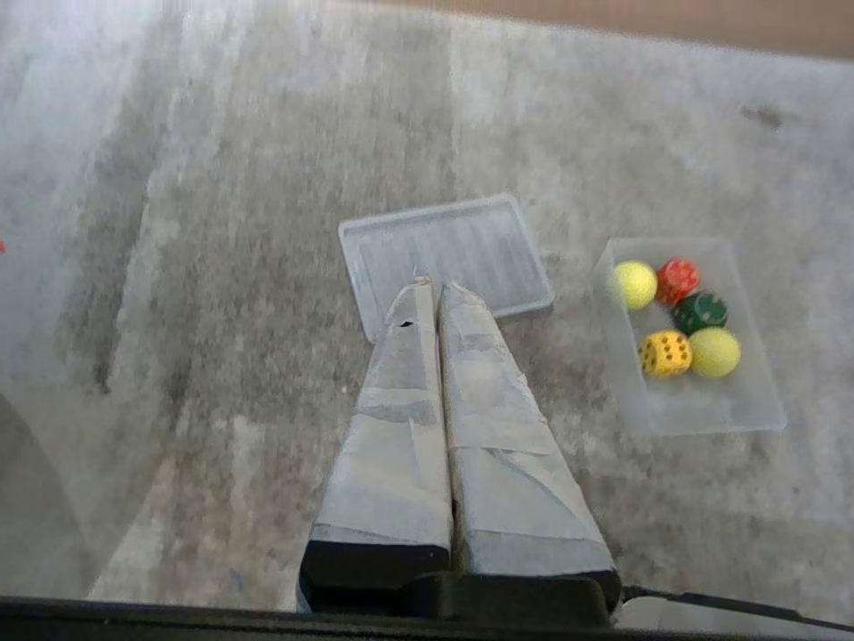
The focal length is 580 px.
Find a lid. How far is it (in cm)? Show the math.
Position in the image: (446, 255)
Endpoints: (350, 282), (538, 248)
Apparent size = √((538 - 350)² + (282 - 248)²) = 191 px
True size ≈ 27.7 cm
Depth = focal length × true size / apparent size = 580 × 27.7 / 191 = 84.1 cm
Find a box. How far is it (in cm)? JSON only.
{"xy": [736, 414], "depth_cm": 77.0}
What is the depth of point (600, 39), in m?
1.009
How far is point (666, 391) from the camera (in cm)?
77.3
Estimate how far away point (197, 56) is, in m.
0.917
